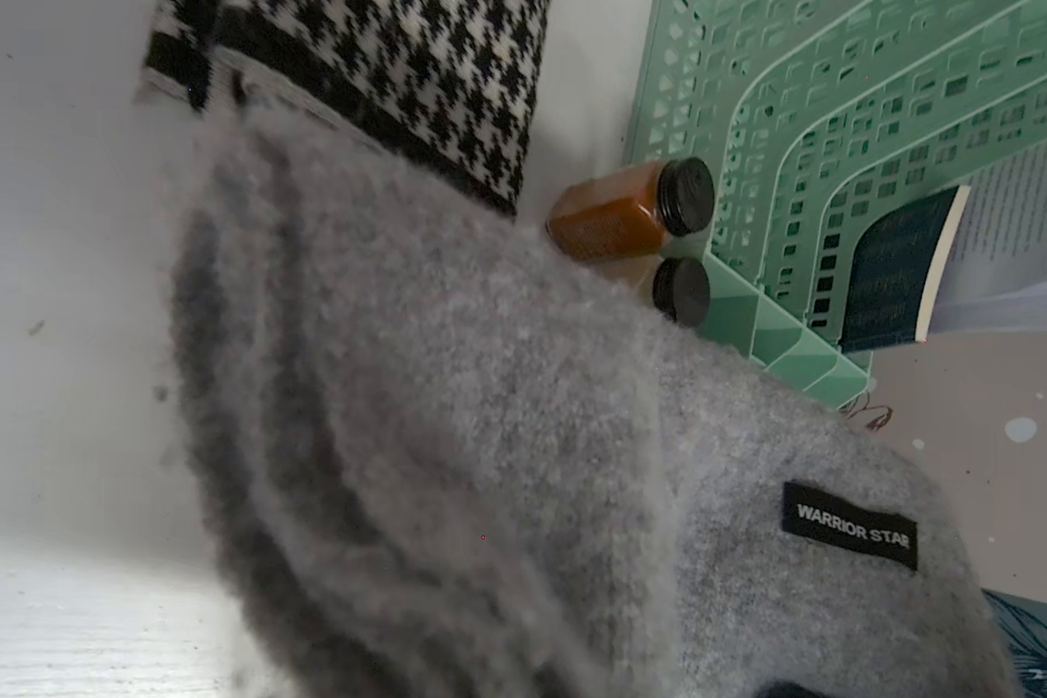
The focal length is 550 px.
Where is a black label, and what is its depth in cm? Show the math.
Location: (849, 524)
Endpoints: (781, 503), (918, 545)
Size in pixels = √((918 − 781)² + (545 − 503)²) = 143 px
Actual size ≈ 5.5 cm
Depth = focal length × actual size / size in pixels = 550 × 5.5 / 143 = 21.2 cm
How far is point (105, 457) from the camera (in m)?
0.248
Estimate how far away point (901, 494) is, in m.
0.213
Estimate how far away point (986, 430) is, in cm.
55.9
